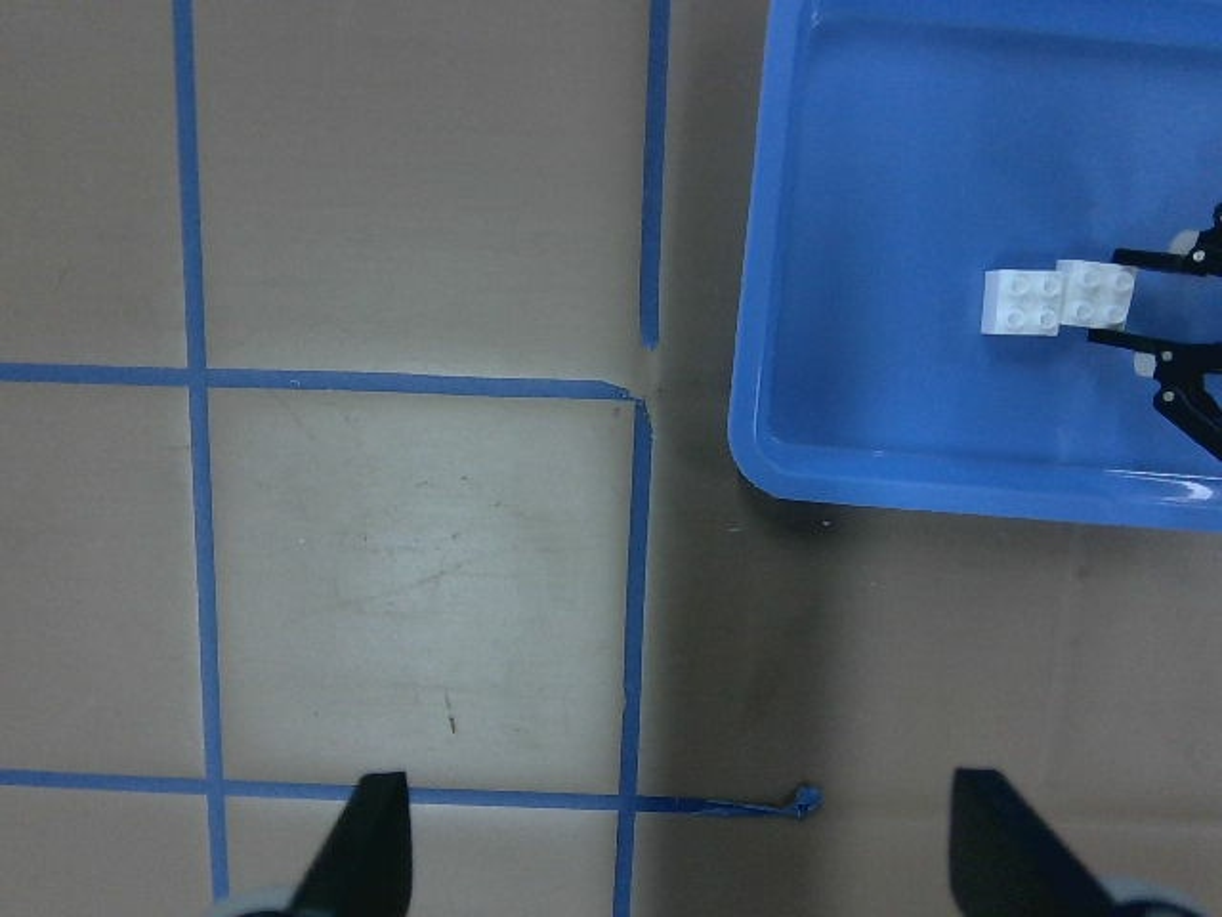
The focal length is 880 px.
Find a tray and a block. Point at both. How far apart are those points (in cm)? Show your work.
Tray: at (944, 142), depth: about 44.8 cm
Block: at (1020, 297), depth: about 44.1 cm
Difference across the image: about 8.7 cm
Depth difference = 44.8 - 44.1 = 0.7 cm
Straight-line distance = sqrt(difference across the image^2 + depth difference^2) = sqrt(8.7^2 + 0.7^2) = 8.7 cm
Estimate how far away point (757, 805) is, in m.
0.51
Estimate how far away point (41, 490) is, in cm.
48.8
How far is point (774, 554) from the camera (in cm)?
48.8
